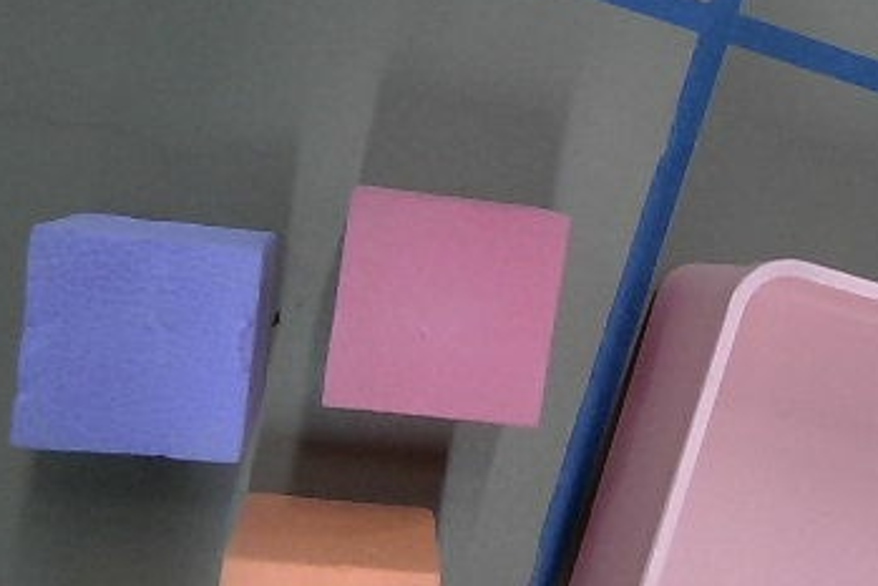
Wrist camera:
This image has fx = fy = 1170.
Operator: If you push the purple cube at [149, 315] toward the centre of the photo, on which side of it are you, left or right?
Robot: left
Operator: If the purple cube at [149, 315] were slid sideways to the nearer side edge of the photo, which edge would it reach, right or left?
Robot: left
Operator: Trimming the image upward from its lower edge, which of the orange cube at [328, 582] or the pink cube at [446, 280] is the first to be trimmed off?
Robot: the orange cube
